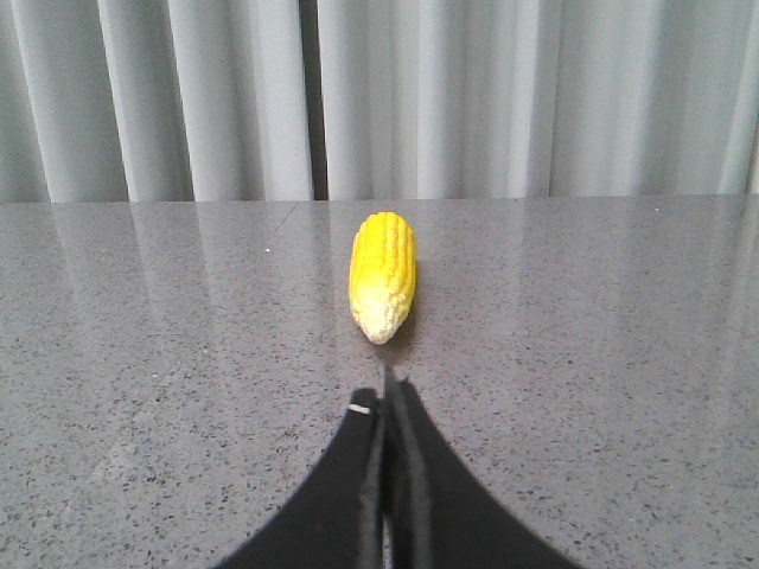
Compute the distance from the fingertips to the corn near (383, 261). 27.5 centimeters
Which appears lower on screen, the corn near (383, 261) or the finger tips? the finger tips
